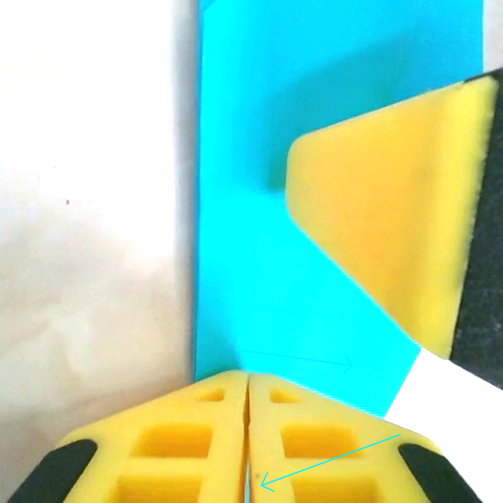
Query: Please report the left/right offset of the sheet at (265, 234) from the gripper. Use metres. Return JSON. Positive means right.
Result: {"right_m": 0.003}
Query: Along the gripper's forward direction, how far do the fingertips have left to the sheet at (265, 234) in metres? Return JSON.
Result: {"answer_m": 0.014}
